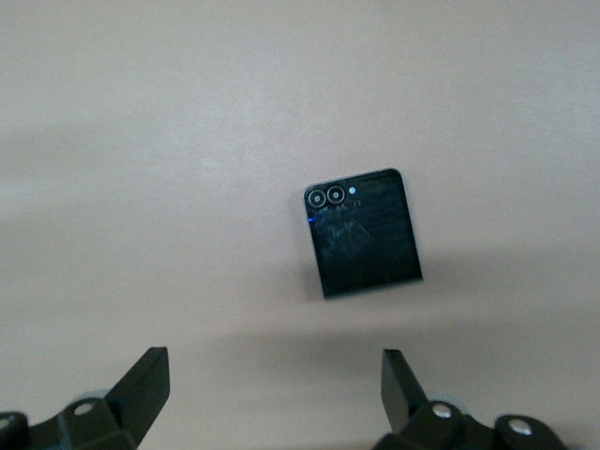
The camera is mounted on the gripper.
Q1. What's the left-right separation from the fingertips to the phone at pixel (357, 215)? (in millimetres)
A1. right by 51 millimetres

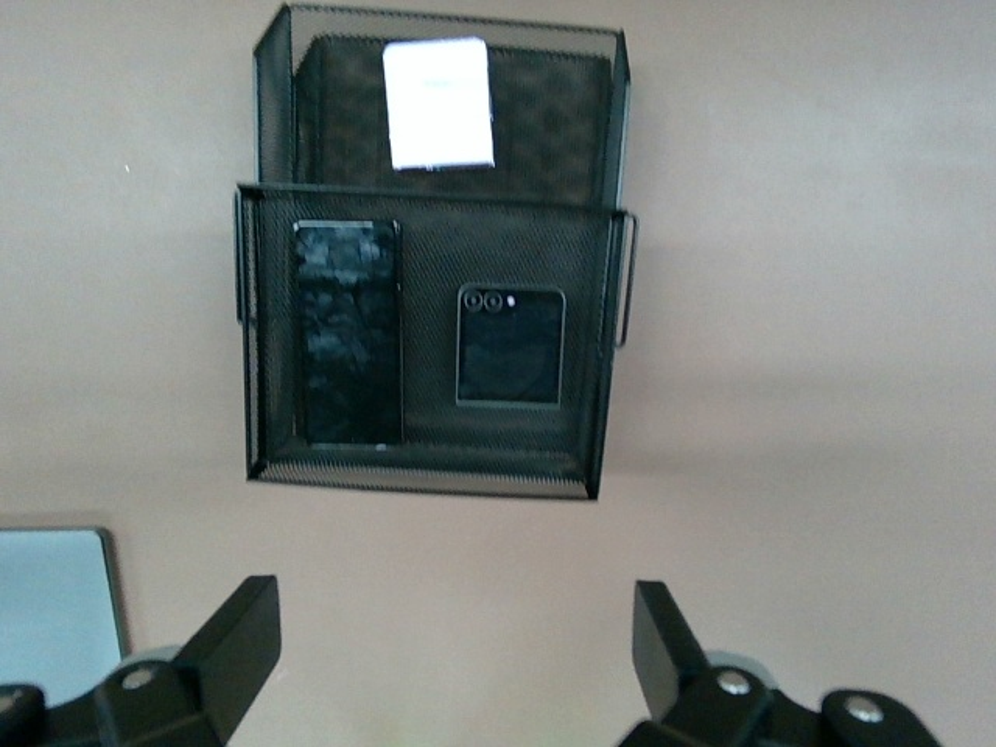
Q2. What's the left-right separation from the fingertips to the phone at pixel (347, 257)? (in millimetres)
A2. left by 91 millimetres

